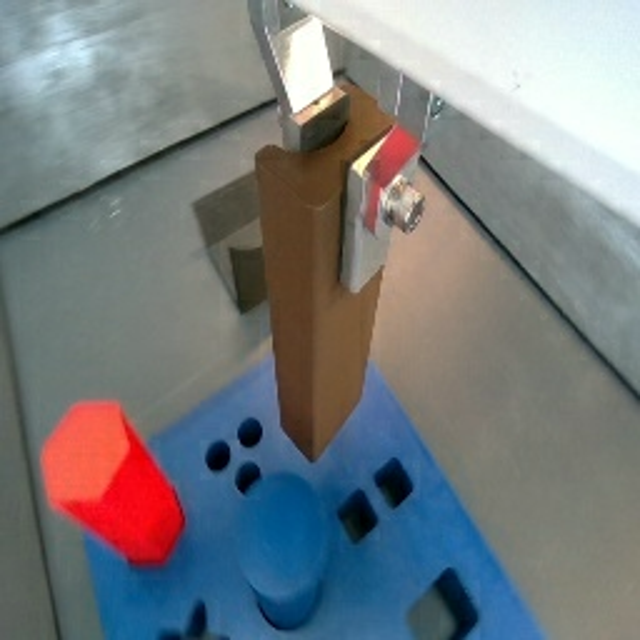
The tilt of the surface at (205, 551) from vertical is 90 deg.
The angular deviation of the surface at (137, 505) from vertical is 1 deg.
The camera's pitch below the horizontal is 54 deg.
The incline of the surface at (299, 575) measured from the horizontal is 7 deg.
